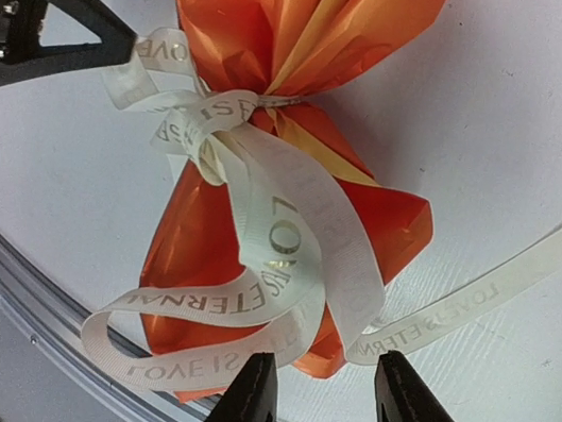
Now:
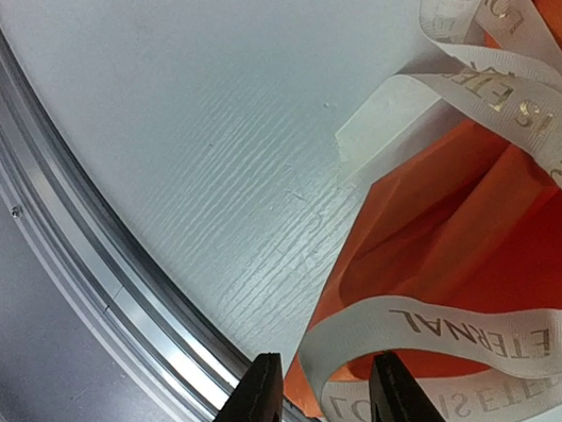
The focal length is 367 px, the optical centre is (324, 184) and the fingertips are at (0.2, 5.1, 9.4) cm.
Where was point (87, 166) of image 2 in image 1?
[65, 287]
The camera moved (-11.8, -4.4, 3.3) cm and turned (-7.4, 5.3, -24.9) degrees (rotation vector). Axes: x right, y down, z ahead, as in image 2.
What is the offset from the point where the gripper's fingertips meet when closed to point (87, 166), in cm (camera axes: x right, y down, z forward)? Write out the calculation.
In image 1: (65, 287)
Lens distortion: too large to triangulate
Estimated depth ≈ 23.8 cm
Right of the camera ≈ -18.0 cm
Down from the camera ≈ -1.4 cm
From the fingertips = (right, down, depth) − fingertips = (-18.0, -1.4, 23.8) − (0.2, 5.1, 9.4) = (-18.2, -6.5, 14.4) cm
Is that point where the fingertips would close? no
